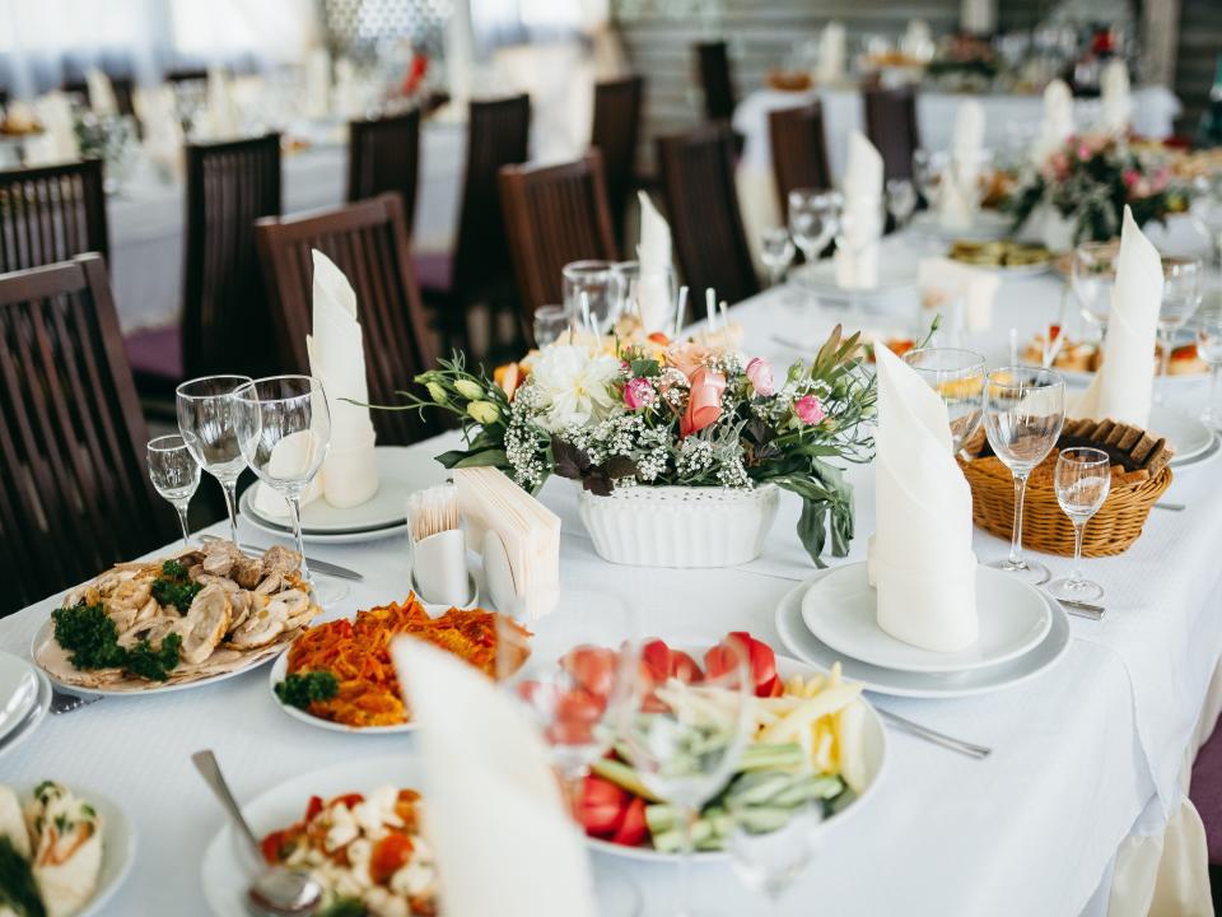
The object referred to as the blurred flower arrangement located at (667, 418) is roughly 0.4 metres long.
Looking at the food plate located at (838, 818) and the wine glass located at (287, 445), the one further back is the wine glass.
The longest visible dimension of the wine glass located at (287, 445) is 0.2 metres.
